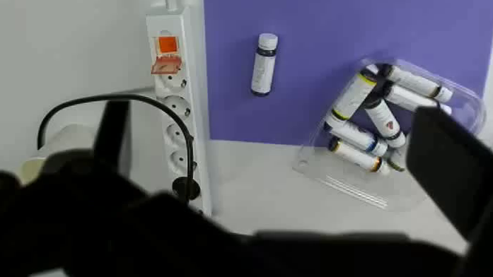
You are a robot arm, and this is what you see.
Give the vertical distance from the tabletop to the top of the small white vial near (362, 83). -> Approximately 5.0 cm
